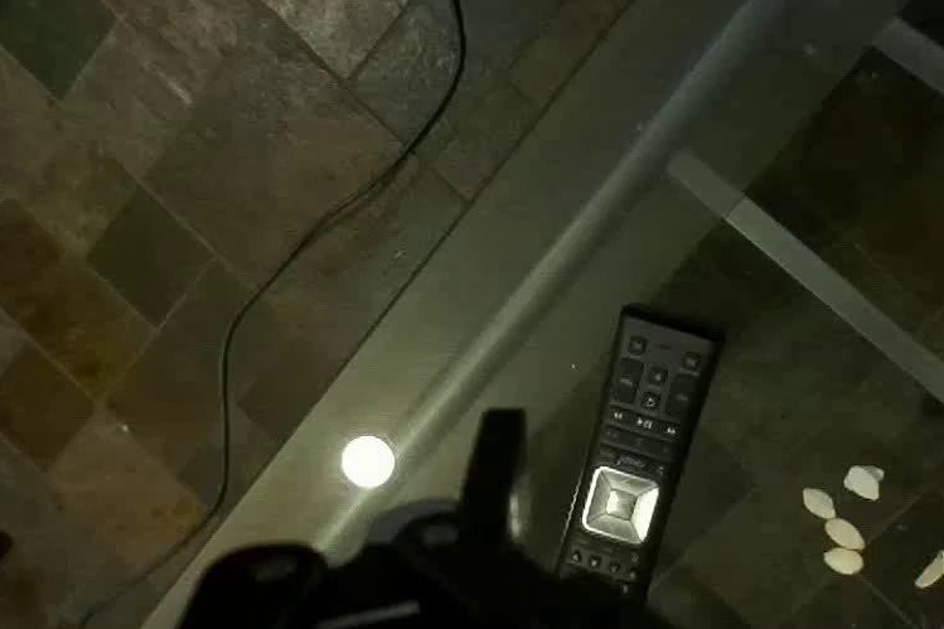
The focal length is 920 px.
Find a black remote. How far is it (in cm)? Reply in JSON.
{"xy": [664, 352], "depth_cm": 43.6}
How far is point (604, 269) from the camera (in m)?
0.486
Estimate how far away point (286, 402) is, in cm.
134.2
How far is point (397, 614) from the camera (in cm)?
11.1
